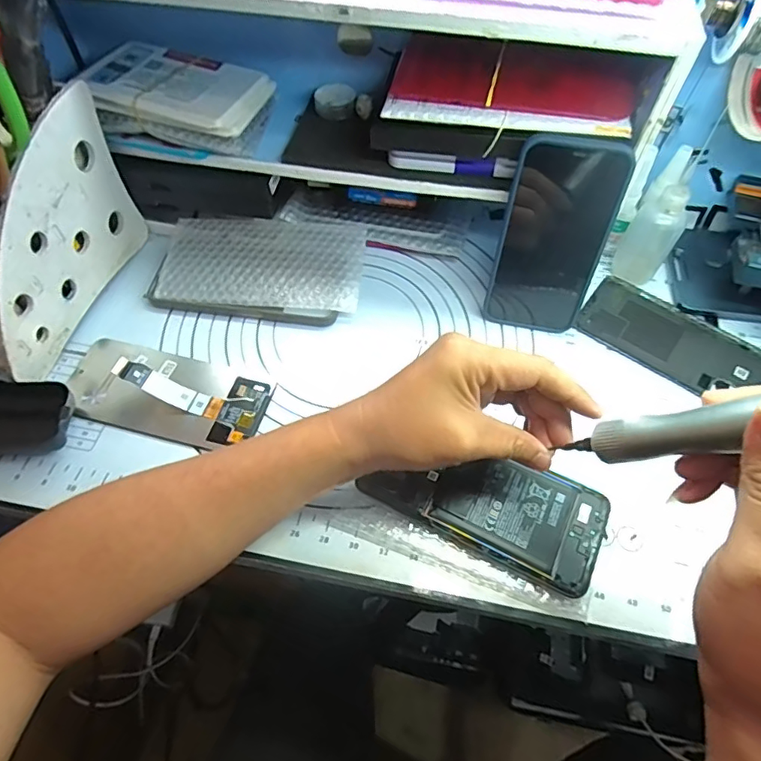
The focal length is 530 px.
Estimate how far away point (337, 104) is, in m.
0.442
